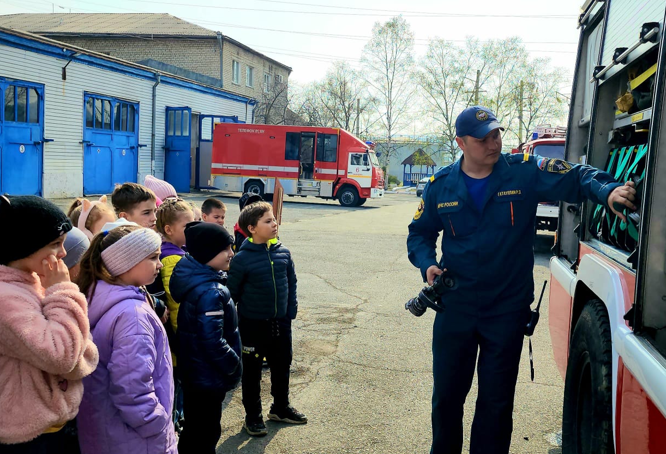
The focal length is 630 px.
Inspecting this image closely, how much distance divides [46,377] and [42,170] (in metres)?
18.6

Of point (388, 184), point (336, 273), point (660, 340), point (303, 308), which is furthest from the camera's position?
point (388, 184)

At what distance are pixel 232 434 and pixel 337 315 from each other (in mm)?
3214

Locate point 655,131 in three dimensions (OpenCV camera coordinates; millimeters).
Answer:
(1072, -319, 2074)

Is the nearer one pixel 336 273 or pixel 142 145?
pixel 336 273

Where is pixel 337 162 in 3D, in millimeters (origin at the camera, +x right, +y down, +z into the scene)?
(182, -2627, 25591)

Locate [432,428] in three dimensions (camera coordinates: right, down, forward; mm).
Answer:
(567, 1149, 3549)

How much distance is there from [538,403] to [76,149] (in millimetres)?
19143

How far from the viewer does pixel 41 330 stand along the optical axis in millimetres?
2070

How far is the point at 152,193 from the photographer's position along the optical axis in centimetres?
437

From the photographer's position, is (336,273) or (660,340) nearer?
(660,340)

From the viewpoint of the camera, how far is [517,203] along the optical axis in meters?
3.17

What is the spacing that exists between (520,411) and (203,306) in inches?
100

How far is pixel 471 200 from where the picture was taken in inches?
127

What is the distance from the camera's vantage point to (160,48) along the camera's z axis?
130 feet

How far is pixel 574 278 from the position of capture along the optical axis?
3.36 m

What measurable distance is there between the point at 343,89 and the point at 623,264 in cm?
4821

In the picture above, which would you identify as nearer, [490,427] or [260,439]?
[490,427]

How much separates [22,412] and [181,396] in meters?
2.05

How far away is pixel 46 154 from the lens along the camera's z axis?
754 inches

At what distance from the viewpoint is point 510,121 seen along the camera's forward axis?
49772 millimetres

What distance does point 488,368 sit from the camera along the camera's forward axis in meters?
3.17

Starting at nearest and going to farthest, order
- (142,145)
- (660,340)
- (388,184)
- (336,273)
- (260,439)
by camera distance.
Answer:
(660,340) → (260,439) → (336,273) → (142,145) → (388,184)
